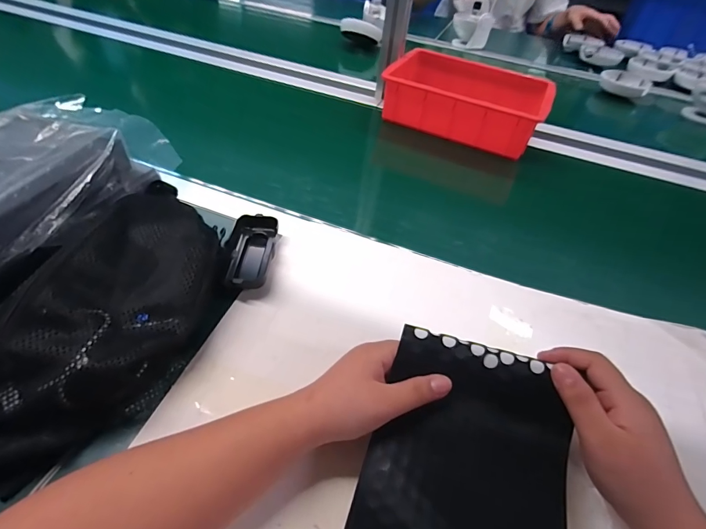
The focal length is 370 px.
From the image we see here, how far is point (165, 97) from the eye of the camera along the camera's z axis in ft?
6.45

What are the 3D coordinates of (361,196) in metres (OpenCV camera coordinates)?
(0.022, -0.175, 0.961)

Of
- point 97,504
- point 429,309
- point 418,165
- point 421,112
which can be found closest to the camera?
point 97,504

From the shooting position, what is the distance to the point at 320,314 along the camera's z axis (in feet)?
1.28

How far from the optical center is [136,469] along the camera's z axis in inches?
8.81

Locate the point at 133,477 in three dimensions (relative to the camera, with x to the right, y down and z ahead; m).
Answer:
(-0.129, 0.126, 0.219)

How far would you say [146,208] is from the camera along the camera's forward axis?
1.266 ft

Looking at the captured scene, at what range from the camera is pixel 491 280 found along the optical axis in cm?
44.4

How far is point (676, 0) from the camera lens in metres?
1.72

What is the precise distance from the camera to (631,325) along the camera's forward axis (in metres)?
0.41

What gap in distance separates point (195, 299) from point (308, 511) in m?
0.19

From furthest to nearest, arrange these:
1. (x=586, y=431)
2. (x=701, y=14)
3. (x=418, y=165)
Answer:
(x=701, y=14)
(x=418, y=165)
(x=586, y=431)

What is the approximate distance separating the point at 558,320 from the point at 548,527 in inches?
9.01

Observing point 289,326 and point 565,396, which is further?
point 289,326

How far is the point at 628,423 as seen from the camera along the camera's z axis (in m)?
0.23

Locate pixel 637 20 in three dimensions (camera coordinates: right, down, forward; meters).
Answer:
(1.415, -1.216, 1.846)

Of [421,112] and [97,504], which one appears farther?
[421,112]

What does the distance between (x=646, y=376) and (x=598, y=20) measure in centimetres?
120.2

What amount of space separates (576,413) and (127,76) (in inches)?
90.29

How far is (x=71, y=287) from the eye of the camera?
30.3 cm

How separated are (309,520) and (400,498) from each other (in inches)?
2.75

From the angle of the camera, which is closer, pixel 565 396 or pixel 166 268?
pixel 565 396

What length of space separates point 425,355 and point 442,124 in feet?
1.69
